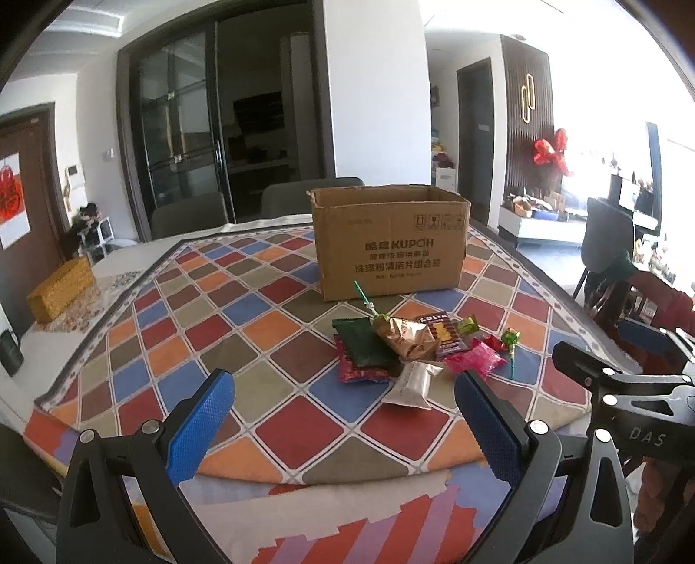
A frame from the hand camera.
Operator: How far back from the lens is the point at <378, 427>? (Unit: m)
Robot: 0.231
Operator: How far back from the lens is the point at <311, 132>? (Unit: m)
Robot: 1.468
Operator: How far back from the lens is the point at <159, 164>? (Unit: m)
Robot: 1.438
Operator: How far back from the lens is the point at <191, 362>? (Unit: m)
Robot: 0.316
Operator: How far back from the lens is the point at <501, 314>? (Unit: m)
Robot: 0.360
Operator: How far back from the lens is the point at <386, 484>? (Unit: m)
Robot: 0.179
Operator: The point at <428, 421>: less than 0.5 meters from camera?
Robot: yes
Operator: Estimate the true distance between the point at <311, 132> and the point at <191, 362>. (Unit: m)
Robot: 1.609
